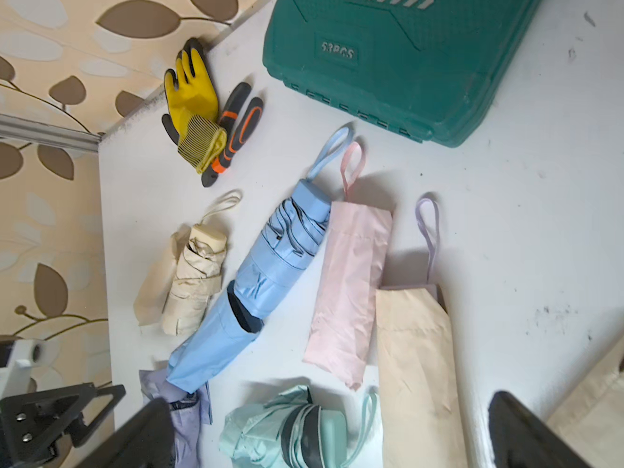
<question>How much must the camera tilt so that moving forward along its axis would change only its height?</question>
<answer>37 deg.</answer>
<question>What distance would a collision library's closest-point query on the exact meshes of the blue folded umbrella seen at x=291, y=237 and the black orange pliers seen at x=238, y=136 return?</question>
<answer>0.113 m.</answer>
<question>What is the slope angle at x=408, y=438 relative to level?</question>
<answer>11 deg.</answer>
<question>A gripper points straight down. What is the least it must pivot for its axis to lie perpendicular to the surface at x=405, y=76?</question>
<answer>4 deg.</answer>
